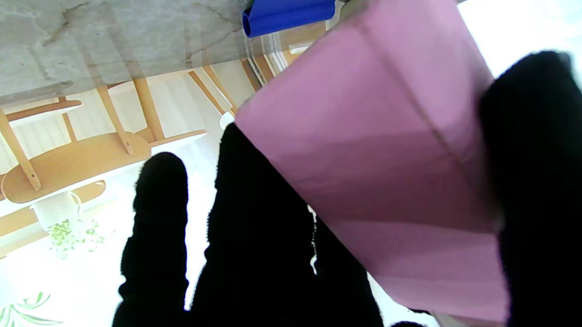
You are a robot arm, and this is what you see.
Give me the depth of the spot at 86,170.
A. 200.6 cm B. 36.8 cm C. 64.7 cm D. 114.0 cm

B

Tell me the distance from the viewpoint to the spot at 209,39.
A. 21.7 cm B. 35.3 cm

B

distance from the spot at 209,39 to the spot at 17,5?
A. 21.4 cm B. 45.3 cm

A

